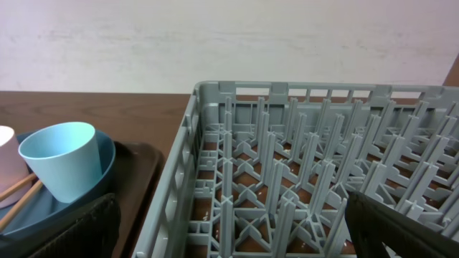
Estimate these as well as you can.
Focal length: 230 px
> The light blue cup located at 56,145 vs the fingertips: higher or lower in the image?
Higher.
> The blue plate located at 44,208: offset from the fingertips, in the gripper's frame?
Left 0.229 m, down 0.139 m, forward 0.145 m.
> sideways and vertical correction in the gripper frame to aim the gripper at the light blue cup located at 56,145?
Left 0.220 m, down 0.072 m.
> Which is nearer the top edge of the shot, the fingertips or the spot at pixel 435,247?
The fingertips.
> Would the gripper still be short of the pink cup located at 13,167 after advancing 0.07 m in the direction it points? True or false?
True.
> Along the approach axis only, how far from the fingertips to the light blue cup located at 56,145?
Roughly 0.185 m.
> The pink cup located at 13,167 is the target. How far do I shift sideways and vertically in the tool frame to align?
Left 0.256 m, down 0.086 m.
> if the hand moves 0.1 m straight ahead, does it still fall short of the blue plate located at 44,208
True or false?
True.
